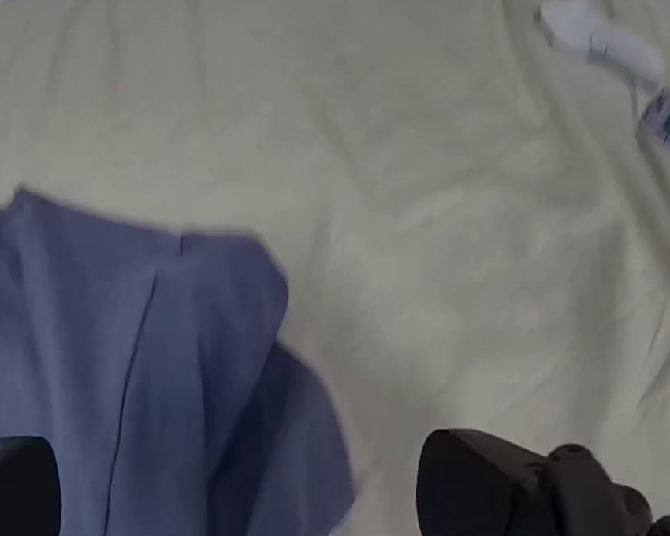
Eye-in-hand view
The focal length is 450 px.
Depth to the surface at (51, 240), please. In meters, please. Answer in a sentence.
Along the camera's viewing axis, the surface at (51, 240) is 0.243 metres out.
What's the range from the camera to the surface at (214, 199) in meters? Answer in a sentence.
The distance from the camera to the surface at (214, 199) is 0.275 metres.
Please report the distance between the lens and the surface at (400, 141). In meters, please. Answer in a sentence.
The surface at (400, 141) has a depth from the camera of 0.299 metres.
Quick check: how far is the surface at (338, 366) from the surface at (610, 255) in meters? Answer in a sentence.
The surface at (610, 255) lies at a distance from the surface at (338, 366) of about 0.174 metres.
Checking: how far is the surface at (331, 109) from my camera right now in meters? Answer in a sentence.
The surface at (331, 109) appears at a camera distance of 0.319 metres.
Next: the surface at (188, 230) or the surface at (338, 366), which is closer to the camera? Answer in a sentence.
Comparing the surface at (188, 230) and the surface at (338, 366), the smaller distance from the camera belongs to the surface at (338, 366).
